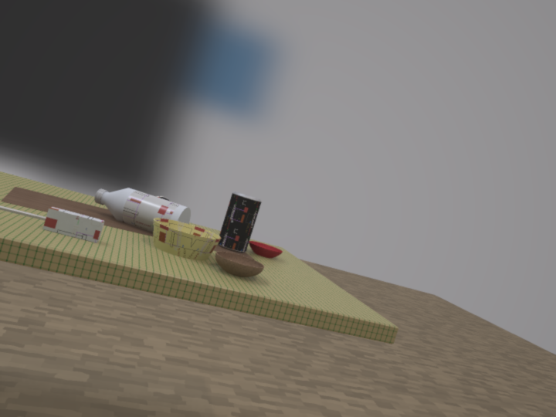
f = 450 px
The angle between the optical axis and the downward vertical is 88°.
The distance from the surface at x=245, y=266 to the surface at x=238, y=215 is 26.1 cm.
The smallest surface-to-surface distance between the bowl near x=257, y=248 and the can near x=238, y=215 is 1.4 cm.
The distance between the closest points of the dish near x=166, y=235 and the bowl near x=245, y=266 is 1.6 cm.
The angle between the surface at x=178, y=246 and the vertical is 17°.
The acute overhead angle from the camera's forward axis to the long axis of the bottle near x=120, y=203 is 81°.
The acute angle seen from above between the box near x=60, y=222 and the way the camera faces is 76°.
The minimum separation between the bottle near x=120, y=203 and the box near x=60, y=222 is 18.4 cm.
